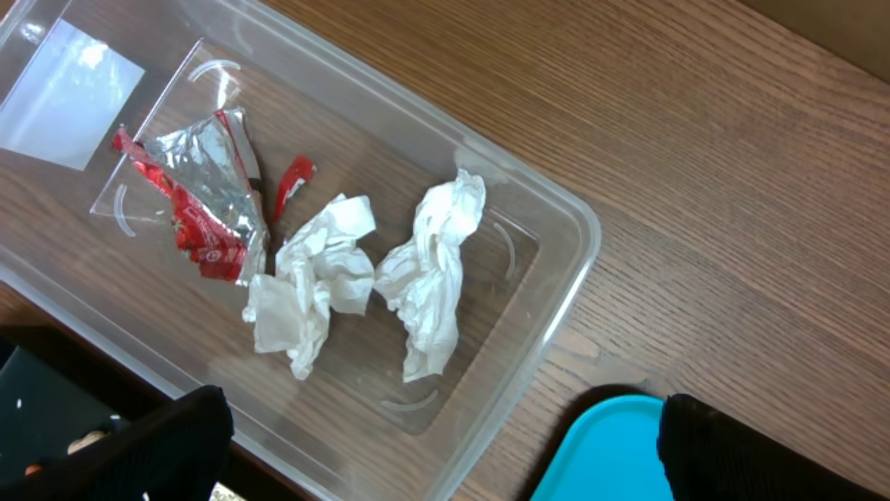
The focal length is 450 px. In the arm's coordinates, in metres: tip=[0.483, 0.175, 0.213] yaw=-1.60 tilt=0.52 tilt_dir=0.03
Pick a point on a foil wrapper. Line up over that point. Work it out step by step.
Foil wrapper: at (196, 162)
Where the gripper would land: (455, 326)
Offset right in the image ≈ -0.179 m
Offset up in the image ≈ 0.109 m
Image right, in the arm's axes = (cos(yaw), sin(yaw)) = (cos(-1.60), sin(-1.60)) = (-0.029, -1.000)
Image up, in the arm's axes = (-sin(yaw), cos(yaw)) = (1.000, -0.029)
Move = offset right × image right + offset up × image up = -0.179 × (-0.029, -1.000) + 0.109 × (1.000, -0.029) = (0.114, 0.176) m
New position = tip + move = (0.483, 0.175) + (0.114, 0.176) = (0.597, 0.351) m
Distance to move = √(0.114² + 0.176²) = 0.210 m
Lined up to begin with (within 0.02 m)? 0.210 ≥ 0.02, so no
